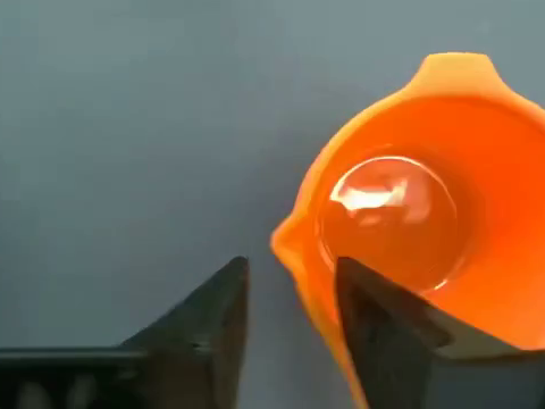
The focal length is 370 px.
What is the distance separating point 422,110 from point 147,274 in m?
0.105

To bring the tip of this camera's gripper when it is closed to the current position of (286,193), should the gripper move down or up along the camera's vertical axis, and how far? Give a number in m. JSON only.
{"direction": "up", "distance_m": 0.024}

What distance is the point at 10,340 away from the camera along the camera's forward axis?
0.423 ft

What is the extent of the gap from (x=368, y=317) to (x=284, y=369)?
7.1 centimetres

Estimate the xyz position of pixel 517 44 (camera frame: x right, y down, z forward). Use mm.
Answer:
(97, -63, 148)

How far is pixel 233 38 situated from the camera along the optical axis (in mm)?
136

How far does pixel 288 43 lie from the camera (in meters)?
0.138

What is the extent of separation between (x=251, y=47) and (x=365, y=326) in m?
0.105

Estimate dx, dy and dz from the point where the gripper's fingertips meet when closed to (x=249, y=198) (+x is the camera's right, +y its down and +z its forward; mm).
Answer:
(-15, -22, 28)

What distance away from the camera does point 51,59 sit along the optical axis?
129mm

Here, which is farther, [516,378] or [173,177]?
[173,177]

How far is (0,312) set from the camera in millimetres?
128

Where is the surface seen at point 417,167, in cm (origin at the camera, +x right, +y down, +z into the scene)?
(5.0, -1.3, 12.8)

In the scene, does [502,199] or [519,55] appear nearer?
[502,199]

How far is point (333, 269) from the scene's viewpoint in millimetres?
127

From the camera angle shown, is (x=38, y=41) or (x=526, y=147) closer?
(x=526, y=147)

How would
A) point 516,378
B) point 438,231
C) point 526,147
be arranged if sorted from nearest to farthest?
point 516,378
point 526,147
point 438,231

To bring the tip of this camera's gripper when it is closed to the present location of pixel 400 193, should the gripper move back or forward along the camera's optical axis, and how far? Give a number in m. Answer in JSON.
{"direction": "forward", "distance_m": 0.019}

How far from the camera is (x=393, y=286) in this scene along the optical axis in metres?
0.084

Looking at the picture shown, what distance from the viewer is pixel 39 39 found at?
12.9 centimetres

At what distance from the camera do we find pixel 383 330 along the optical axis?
0.075 meters

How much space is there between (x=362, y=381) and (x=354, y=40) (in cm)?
11.8

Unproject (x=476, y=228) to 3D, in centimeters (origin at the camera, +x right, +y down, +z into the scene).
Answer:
(6.7, 0.8, 12.3)

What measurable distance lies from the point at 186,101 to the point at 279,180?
0.045 metres

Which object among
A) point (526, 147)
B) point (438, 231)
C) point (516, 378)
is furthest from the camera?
point (438, 231)

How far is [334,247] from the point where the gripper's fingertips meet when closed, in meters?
0.024

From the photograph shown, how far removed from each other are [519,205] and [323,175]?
63mm
